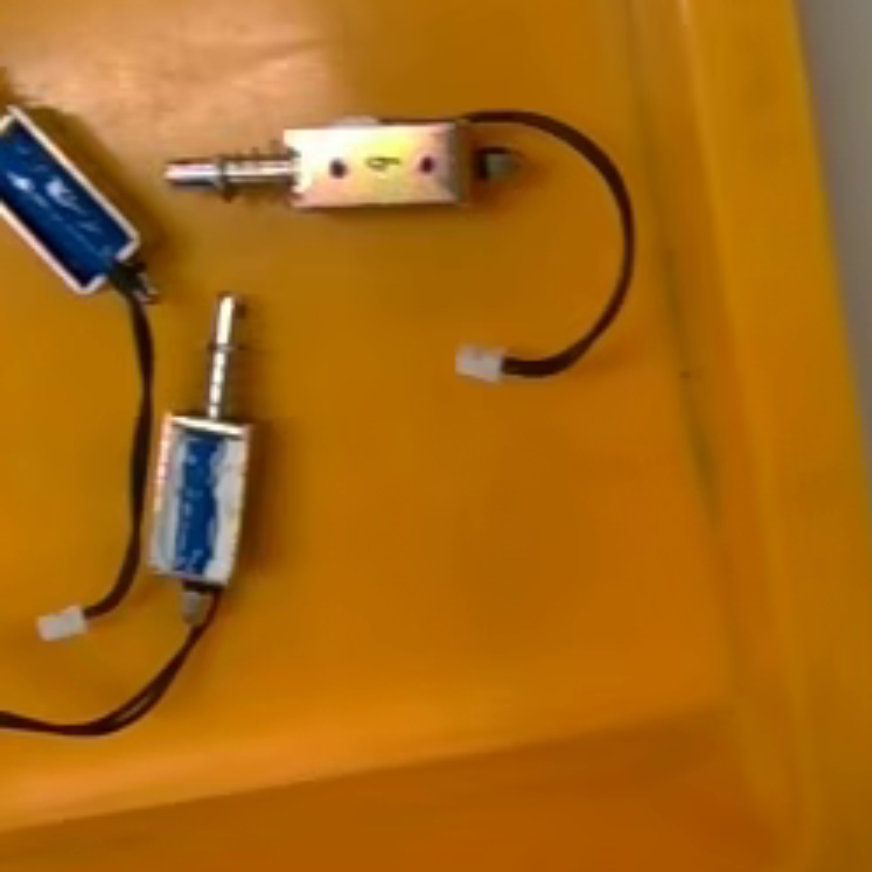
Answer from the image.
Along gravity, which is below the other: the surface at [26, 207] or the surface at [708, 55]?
The surface at [26, 207]
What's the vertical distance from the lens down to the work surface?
~26.2 cm
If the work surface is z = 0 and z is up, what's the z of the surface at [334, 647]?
~0.0 cm
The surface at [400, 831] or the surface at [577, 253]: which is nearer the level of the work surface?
The surface at [577, 253]
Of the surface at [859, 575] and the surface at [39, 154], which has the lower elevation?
The surface at [39, 154]
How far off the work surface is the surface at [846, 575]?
~6.7 cm
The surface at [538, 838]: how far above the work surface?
~4.1 cm
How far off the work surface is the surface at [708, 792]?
~3.4 cm
